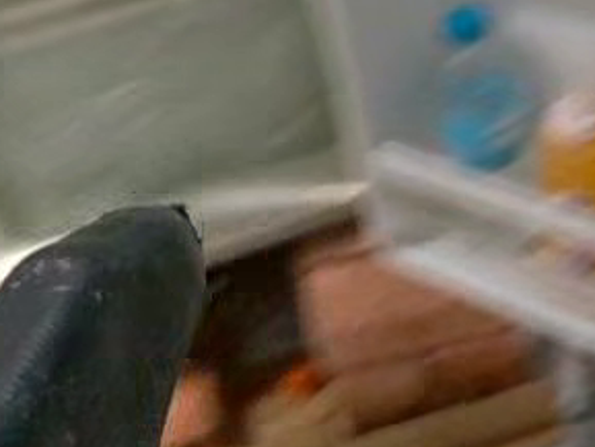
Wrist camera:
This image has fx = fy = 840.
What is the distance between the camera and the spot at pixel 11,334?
70 mm

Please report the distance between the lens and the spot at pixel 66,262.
80 mm

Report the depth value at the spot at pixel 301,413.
953 mm

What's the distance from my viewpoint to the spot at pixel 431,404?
861 mm

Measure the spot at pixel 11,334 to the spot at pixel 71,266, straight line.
10 mm

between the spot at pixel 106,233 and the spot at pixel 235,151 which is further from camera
the spot at pixel 235,151

